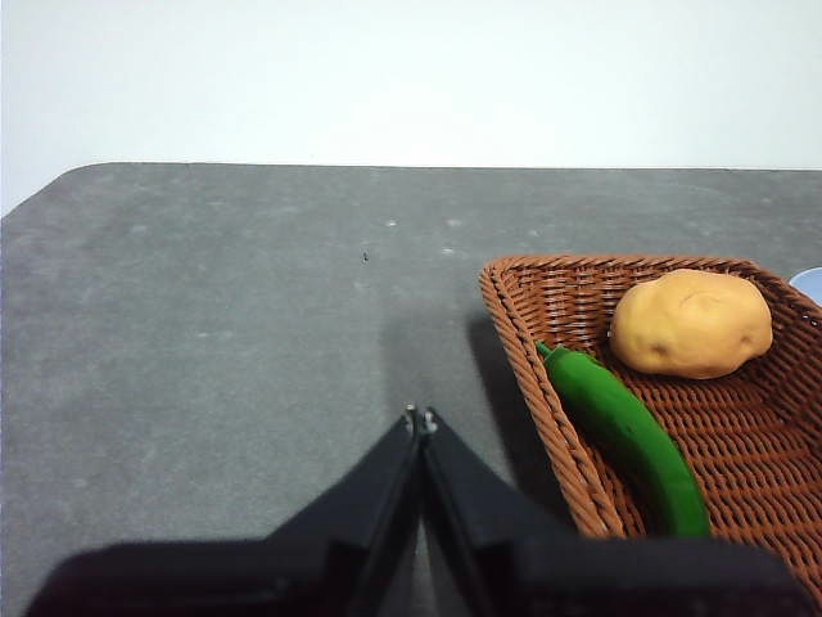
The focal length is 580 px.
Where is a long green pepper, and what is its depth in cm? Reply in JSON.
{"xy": [623, 431], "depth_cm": 27.6}
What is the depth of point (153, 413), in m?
0.326
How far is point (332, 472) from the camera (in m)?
0.295
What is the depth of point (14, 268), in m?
0.465
